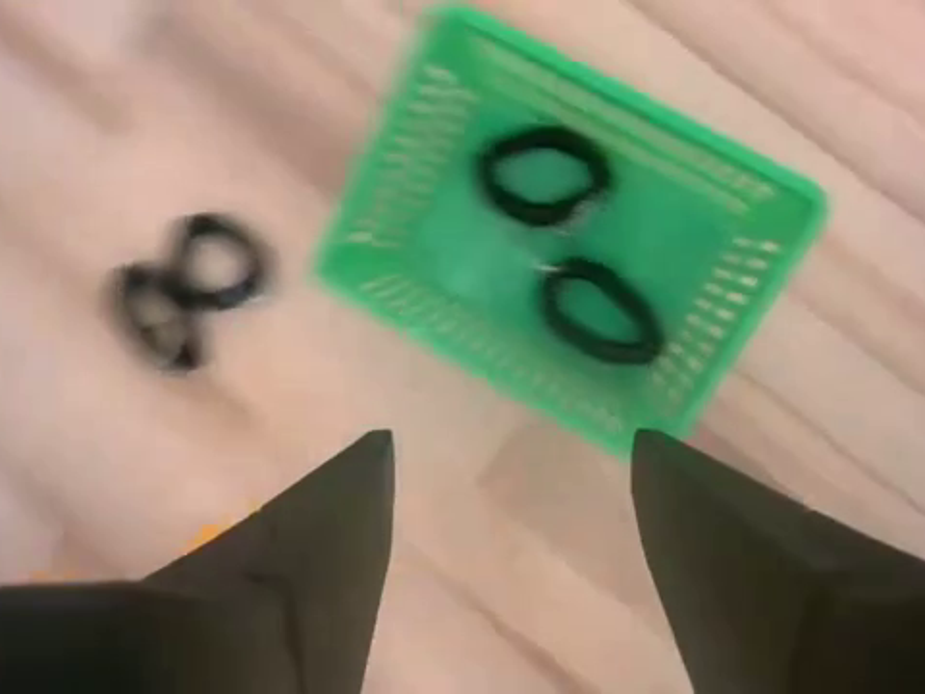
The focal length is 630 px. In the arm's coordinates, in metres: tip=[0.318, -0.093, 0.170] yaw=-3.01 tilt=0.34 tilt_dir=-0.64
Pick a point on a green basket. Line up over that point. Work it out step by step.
Green basket: at (706, 319)
Going straight down, the gripper lands at: (579, 345)
Gap right in the image: about 0.051 m
Gap up in the image: about 0.014 m
Image right, in the arm's axes = (cos(yaw), sin(yaw)) = (cos(-3.01), sin(-3.01)) = (-0.991, -0.131)
Image up, in the arm's axes = (-sin(yaw), cos(yaw)) = (0.131, -0.991)
Move = gap right * image right + gap up * image up = 0.051 * (-0.991, -0.131) + 0.014 * (0.131, -0.991) = (-0.049, -0.021) m
New position = tip + move = (0.318, -0.093) + (-0.049, -0.021) = (0.269, -0.114) m
Distance to move = sqrt((-0.049)^2 + (-0.021)^2) = 0.053 m
Already lined up (within 0.02 m)? 0.053 >= 0.02, so no
